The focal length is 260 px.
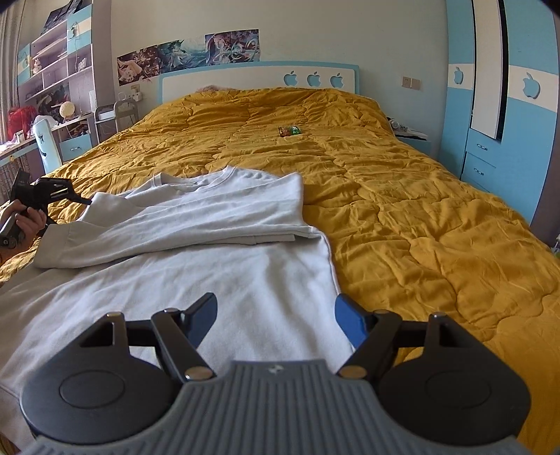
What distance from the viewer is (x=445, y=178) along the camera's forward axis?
596 mm

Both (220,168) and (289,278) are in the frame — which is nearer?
(289,278)

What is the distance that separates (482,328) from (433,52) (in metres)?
2.240

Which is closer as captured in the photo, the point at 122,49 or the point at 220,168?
the point at 220,168

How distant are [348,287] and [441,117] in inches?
86.81

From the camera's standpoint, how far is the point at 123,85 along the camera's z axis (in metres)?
1.636

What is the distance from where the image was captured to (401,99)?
1.686 meters

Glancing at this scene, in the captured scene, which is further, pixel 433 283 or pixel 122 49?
pixel 122 49

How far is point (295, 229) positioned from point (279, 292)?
12.1 cm

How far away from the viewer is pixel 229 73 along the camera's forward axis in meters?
1.616

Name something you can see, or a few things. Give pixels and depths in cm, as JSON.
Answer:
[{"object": "mustard-yellow quilted comforter", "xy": [403, 217], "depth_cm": 39.4}, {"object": "white headboard", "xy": [224, 79], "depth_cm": 163.6}]

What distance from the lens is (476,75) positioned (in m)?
1.140

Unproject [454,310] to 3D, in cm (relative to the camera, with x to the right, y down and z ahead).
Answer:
(17.4, 7.5, 20.8)

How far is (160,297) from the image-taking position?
0.226 metres

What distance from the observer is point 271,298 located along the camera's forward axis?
0.727 ft

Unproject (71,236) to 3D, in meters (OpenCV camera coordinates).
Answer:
(-0.325, 0.003, 0.319)

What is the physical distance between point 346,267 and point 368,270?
0.026 meters

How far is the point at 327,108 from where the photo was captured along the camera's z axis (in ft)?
4.661
